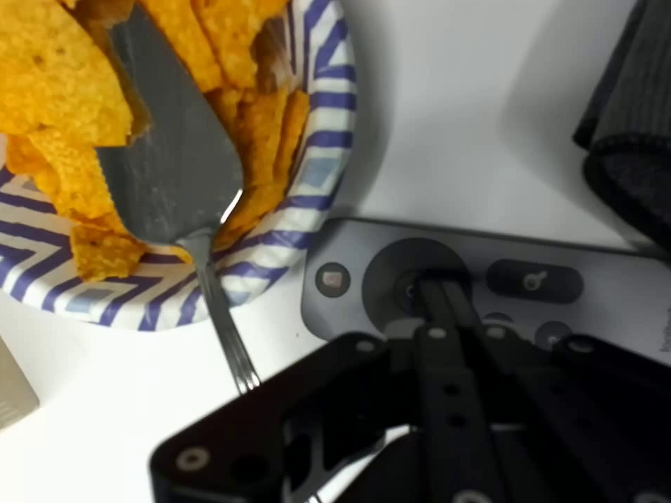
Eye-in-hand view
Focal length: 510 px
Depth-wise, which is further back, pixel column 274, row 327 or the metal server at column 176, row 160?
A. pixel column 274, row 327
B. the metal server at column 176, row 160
A
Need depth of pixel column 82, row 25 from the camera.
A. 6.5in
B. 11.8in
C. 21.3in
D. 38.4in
A
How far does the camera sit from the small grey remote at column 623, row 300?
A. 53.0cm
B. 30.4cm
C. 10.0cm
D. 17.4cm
D
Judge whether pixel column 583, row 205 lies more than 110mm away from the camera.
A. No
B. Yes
B
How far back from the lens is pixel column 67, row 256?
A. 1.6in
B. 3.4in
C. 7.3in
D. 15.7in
C
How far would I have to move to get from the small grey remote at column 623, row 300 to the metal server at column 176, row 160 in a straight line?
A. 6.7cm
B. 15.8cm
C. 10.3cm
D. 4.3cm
B
